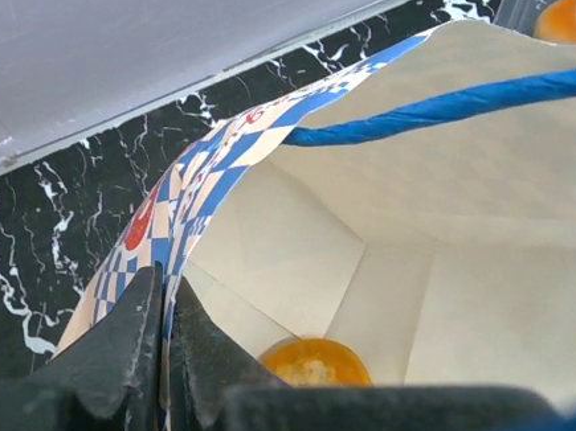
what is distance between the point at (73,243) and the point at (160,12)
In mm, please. 211 millimetres.
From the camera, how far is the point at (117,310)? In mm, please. 109 millimetres.
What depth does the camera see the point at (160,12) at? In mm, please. 472 millimetres.
